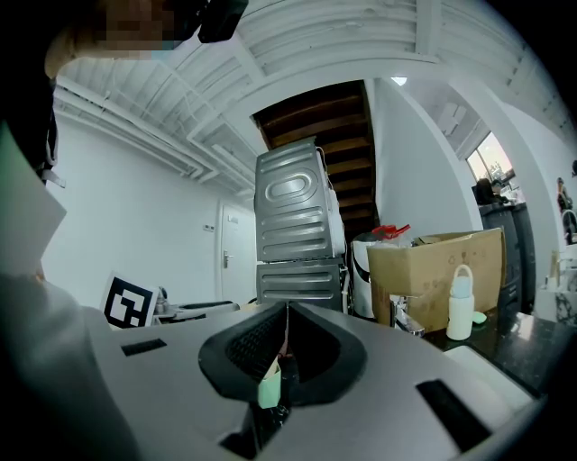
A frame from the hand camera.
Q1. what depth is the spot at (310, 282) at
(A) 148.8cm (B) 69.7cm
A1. B

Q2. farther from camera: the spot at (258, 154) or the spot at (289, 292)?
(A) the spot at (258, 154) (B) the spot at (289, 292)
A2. A

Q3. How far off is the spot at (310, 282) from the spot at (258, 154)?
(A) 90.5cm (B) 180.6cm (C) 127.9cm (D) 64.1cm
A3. B

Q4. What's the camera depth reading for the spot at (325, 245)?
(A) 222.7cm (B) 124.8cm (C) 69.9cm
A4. C

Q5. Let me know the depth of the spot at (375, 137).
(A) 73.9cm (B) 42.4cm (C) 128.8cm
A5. C

